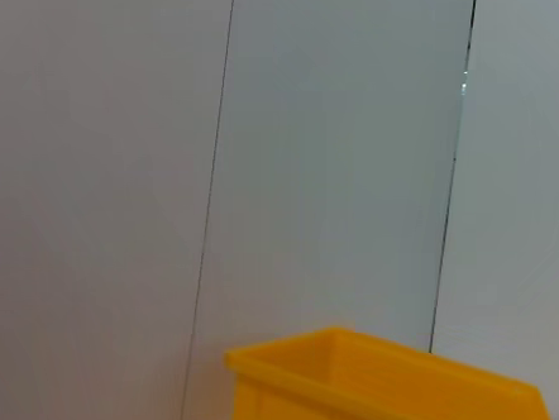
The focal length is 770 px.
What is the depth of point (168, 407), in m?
0.576
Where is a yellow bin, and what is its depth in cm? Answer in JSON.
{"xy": [331, 391], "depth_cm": 50.0}
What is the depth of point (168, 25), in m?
0.532
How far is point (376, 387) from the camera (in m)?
0.624
